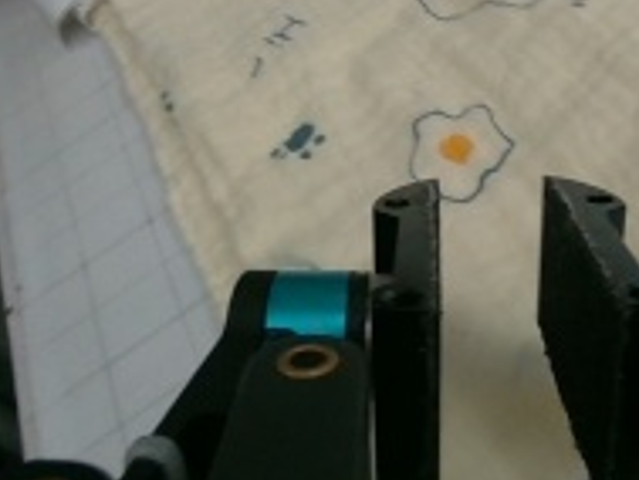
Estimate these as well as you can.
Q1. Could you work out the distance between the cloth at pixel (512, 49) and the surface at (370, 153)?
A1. roughly 1.9 inches

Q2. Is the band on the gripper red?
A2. No, the band on the gripper is teal blue.

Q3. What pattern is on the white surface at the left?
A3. A grid of thin lines

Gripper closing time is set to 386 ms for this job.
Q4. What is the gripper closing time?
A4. 386 ms

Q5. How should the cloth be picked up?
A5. Pinch a fold or an edge gently and lift slowly so it doesn't snag.

